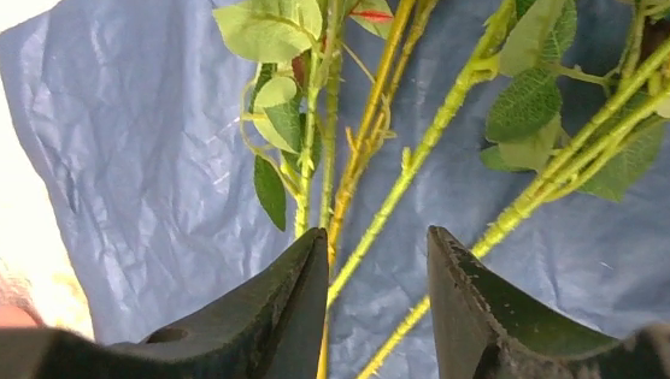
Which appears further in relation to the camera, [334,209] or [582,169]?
[334,209]

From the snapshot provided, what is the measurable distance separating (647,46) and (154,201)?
0.315m

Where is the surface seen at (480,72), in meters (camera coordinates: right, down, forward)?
(0.049, -0.040, 0.172)

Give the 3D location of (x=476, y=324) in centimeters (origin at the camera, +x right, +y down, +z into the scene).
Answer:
(2.2, 2.1, 8.0)

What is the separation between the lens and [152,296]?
408 mm

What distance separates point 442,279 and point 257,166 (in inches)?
5.16

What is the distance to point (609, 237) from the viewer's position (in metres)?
0.189

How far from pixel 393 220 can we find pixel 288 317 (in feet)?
0.535

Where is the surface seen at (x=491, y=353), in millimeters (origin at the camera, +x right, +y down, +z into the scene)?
(19, 20, 62)

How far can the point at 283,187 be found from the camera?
23.0cm

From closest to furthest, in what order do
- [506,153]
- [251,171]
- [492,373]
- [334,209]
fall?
[492,373] → [506,153] → [334,209] → [251,171]

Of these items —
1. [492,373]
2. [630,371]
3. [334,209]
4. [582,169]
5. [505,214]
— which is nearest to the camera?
[630,371]

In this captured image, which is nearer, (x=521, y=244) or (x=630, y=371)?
(x=630, y=371)

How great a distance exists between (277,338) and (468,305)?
32 mm

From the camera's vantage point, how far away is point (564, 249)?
0.200m

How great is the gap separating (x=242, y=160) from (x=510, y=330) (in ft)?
0.822

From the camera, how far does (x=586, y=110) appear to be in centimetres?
18.3

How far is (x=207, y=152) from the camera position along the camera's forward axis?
1.043 ft

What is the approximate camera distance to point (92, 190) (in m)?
0.413

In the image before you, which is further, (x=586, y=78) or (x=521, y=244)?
(x=521, y=244)

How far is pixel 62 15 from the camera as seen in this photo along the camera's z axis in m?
0.375

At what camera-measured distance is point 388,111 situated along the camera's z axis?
211 millimetres

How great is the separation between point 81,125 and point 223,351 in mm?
383
